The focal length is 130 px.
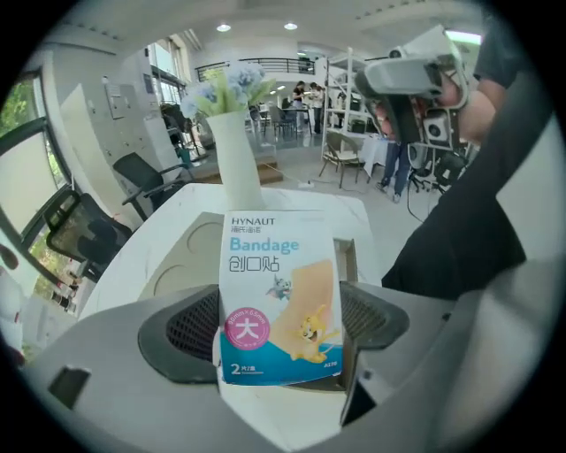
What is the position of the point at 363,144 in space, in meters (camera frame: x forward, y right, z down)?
(1.904, 1.449, -1.361)

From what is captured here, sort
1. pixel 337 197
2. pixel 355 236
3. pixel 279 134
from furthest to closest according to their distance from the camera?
1. pixel 279 134
2. pixel 337 197
3. pixel 355 236

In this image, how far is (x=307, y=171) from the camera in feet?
7.291

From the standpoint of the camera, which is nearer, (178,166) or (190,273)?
(190,273)

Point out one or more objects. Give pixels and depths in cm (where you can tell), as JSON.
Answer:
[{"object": "vase", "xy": [238, 168], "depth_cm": 27.7}, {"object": "package", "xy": [281, 264]}]

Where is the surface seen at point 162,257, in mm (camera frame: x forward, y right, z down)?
(262, -296, 86)

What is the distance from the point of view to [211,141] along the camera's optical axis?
2.924 metres

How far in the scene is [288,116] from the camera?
299.3 cm

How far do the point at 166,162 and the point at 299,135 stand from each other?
3.486 m

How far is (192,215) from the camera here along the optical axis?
0.371 metres

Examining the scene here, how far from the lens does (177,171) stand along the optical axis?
77.22 inches

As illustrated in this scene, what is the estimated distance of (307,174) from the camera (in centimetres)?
213.0

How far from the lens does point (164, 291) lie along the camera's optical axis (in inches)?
6.40

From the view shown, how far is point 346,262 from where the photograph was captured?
0.770ft

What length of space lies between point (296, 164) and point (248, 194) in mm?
2415

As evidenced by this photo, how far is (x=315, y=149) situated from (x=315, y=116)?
5.380 ft

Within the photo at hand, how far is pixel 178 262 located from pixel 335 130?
2797 millimetres

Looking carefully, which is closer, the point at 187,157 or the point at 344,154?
the point at 344,154
